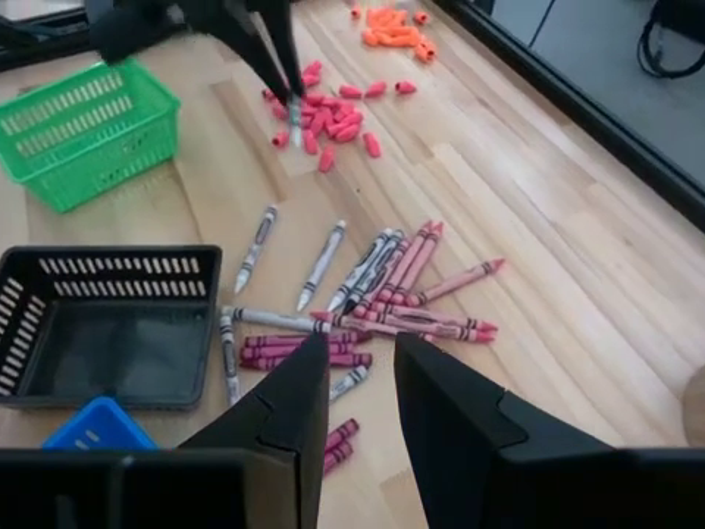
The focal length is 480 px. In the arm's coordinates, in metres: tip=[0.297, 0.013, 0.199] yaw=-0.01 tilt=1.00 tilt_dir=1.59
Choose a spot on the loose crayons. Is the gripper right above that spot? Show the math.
Loose crayons: pixel (354, 300)
Spot straight below the gripper: (356, 516)
Gap right in the image ≈ 0.004 m
Gap up in the image ≈ 0.147 m
Image right, in the arm's axes = (cos(yaw), sin(yaw)) = (cos(-0.01), sin(-0.01)) = (1.000, -0.010)
Image up, in the arm's axes = (-sin(yaw), cos(yaw)) = (0.010, 1.000)
Move = gap right * image right + gap up * image up = 0.004 * (1.000, -0.010) + 0.147 * (0.010, 1.000) = (0.005, 0.147) m
Goal = tip + move = (0.297, 0.013) + (0.005, 0.147) = (0.302, 0.160) m
Distance to move = sqrt(0.005^2 + 0.147^2) = 0.147 m
Lined up (within 0.02 m)? 0.147 >= 0.02, so no
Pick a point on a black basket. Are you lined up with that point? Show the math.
Black basket: pixel (88, 326)
Spot straight below the gripper: (356, 516)
Gap right in the image ≈ -0.196 m
Gap up in the image ≈ 0.127 m
Image right, in the arm's axes = (cos(yaw), sin(yaw)) = (cos(-0.01), sin(-0.01)) = (1.000, -0.010)
Image up, in the arm's axes = (-sin(yaw), cos(yaw)) = (0.010, 1.000)
Move = gap right * image right + gap up * image up = -0.196 * (1.000, -0.010) + 0.127 * (0.010, 1.000) = (-0.195, 0.129) m
Goal = tip + move = (0.297, 0.013) + (-0.195, 0.129) = (0.102, 0.142) m
Distance to move = sqrt((-0.195)^2 + 0.129^2) = 0.234 m
Lined up (within 0.02 m)? 0.234 >= 0.02, so no
